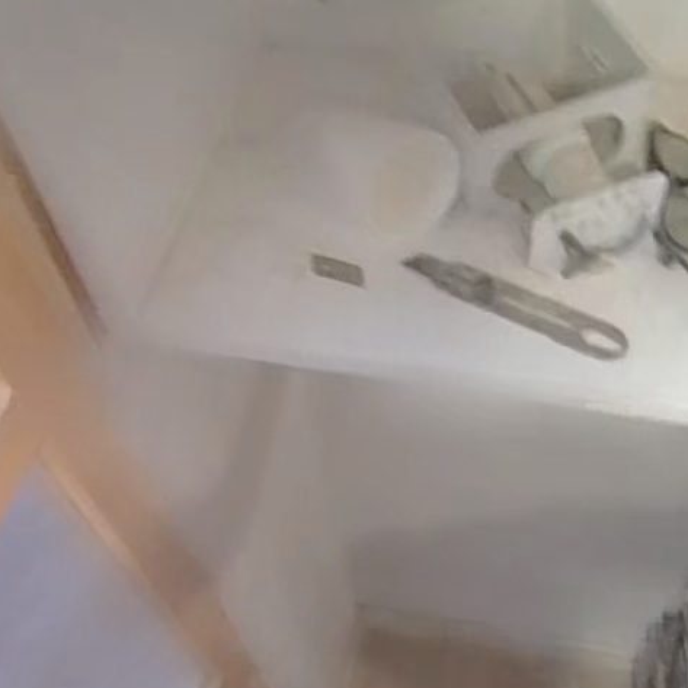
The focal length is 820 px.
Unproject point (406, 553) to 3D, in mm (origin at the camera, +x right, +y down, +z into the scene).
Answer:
(145, 484, 1869)

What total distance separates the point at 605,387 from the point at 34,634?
0.679m

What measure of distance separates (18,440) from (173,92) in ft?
1.073

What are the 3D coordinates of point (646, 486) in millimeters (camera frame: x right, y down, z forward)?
(686, 324, 1836)

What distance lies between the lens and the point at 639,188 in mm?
551

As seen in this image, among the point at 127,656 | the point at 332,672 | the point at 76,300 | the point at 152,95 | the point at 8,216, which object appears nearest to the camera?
the point at 8,216

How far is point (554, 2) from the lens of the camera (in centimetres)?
65.5

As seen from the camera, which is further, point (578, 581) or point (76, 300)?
point (578, 581)

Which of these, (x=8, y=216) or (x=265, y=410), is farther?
(x=265, y=410)

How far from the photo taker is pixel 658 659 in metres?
1.619

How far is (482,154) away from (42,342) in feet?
1.066

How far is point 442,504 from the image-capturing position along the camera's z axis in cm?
188.5

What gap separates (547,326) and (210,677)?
0.704 metres

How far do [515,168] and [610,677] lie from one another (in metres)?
1.575

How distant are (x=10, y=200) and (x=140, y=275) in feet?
0.439

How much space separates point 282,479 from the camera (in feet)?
3.708

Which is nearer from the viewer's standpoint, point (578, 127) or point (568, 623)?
point (578, 127)

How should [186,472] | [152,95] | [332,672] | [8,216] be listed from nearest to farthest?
[8,216] < [152,95] < [186,472] < [332,672]

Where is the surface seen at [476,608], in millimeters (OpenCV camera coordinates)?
(308, 616, 1874)

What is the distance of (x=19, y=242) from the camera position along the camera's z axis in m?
0.495

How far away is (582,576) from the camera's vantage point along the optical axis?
1.862 meters

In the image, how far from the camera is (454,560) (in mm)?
1887

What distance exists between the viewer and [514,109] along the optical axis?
0.618 m
